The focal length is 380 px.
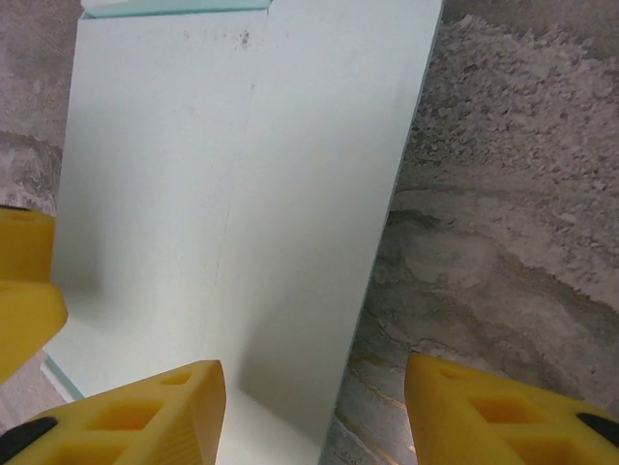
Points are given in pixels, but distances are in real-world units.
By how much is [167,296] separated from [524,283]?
3.91 inches

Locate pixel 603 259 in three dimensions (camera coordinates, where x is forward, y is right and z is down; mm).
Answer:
(85, 67, 6)

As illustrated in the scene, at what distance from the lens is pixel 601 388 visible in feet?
0.28

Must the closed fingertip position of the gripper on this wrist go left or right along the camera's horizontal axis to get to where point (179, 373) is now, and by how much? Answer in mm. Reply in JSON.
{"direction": "left", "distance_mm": 30}

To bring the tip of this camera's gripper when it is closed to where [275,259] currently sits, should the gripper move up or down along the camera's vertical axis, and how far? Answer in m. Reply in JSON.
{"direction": "up", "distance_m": 0.029}

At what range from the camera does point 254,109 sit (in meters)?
0.09

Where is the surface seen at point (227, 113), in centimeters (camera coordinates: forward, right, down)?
(9.8, -2.2, -3.1)

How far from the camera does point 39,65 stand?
0.27 m

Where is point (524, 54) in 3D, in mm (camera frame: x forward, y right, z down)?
(94, 54, -45)

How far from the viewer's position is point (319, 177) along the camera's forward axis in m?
0.08

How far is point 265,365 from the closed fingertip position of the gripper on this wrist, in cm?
1.3

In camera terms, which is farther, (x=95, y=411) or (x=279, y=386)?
(x=279, y=386)

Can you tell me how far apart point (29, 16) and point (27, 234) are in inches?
8.28

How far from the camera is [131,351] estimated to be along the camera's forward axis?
4.93 inches

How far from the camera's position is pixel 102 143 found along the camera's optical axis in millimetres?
134

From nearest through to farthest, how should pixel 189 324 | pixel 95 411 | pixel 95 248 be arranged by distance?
pixel 95 411 < pixel 189 324 < pixel 95 248

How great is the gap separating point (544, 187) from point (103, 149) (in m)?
0.14

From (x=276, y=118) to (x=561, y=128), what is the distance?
0.07 meters

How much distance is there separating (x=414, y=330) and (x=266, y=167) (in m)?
0.06

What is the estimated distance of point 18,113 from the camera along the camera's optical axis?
29.2 cm

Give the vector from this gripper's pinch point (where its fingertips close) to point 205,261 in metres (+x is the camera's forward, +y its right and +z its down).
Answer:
(0.011, -0.030, -0.028)

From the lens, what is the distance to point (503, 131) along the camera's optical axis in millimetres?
97

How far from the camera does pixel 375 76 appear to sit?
0.251 feet

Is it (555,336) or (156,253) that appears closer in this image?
(555,336)

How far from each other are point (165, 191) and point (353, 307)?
0.07m

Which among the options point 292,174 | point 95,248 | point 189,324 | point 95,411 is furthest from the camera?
point 95,248

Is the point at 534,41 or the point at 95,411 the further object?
the point at 534,41
